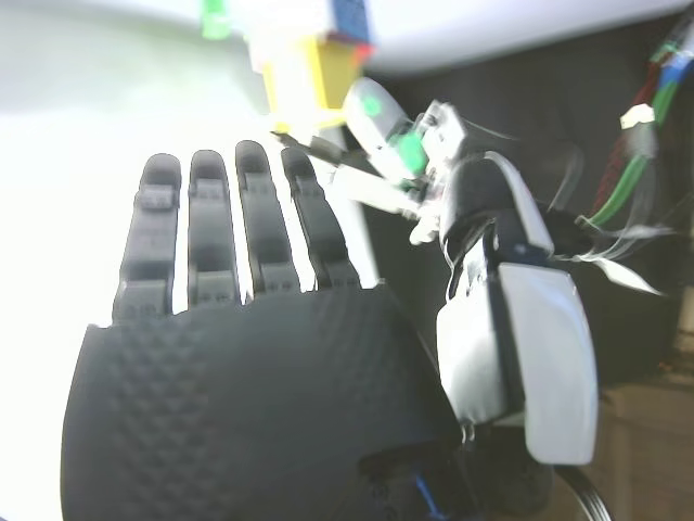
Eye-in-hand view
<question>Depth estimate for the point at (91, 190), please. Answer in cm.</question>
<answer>About 38.1cm.</answer>
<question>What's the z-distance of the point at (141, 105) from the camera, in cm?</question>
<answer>About 41.8cm.</answer>
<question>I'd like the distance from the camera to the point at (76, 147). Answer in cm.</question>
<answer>About 37.1cm.</answer>
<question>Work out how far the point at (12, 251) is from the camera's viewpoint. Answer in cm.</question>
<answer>About 32.8cm.</answer>
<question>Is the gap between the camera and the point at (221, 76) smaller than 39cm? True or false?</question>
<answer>False.</answer>
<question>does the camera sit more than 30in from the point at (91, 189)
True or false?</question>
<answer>False.</answer>
